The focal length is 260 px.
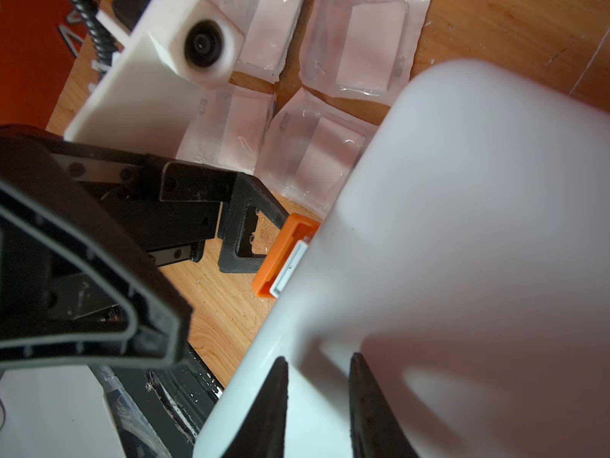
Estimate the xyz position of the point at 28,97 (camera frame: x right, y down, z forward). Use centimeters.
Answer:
(-43.2, -19.3, 42.5)

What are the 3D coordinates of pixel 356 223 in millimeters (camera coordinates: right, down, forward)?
(19, -2, 95)

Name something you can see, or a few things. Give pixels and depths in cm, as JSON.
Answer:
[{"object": "orange latch", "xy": [282, 258], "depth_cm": 13.1}]

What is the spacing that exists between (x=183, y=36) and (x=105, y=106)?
0.044 meters

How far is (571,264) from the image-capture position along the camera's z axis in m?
0.072

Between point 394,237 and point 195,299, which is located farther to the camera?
point 195,299

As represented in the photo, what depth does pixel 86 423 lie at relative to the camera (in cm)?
39.8

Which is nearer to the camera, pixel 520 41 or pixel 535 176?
pixel 535 176

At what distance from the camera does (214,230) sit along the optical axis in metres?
0.178

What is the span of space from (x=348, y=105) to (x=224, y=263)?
0.183m

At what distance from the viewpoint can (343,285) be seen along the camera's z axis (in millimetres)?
95

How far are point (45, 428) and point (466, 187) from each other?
2.157 feet

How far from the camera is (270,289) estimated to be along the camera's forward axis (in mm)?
130

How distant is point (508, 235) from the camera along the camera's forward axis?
77 mm

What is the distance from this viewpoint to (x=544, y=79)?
0.190 meters

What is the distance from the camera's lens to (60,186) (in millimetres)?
82

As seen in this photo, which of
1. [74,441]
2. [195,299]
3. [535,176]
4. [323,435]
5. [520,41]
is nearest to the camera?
[535,176]

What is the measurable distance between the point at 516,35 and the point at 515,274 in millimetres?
228
